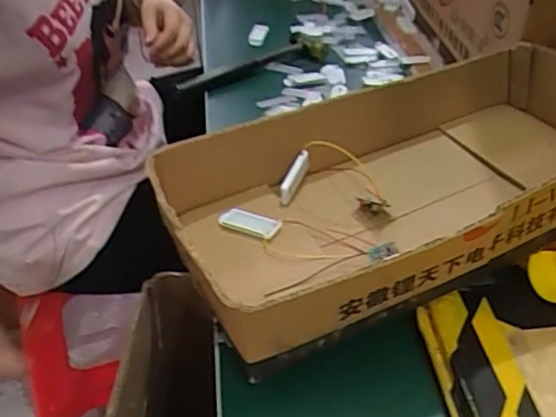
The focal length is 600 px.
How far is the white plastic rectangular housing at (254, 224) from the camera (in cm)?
52.7
